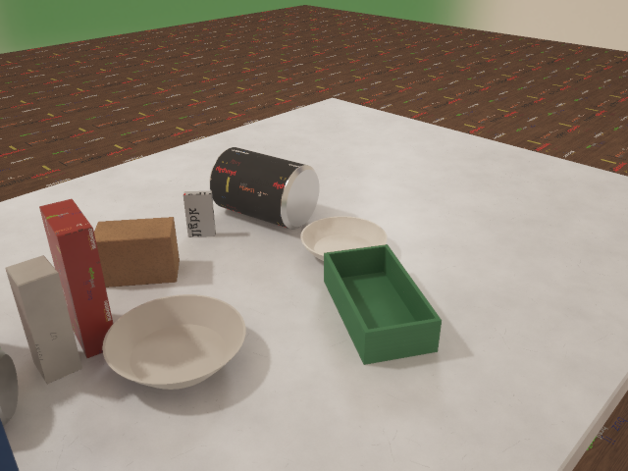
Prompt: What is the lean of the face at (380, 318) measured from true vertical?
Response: About 90°.

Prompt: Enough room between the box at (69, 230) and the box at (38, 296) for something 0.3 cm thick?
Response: Yes.

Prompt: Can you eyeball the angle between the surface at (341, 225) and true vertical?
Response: About 40°.

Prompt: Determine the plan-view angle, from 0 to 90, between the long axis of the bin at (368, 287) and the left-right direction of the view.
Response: About 76°.

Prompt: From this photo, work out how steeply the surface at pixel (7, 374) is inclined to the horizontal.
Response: About 90°.

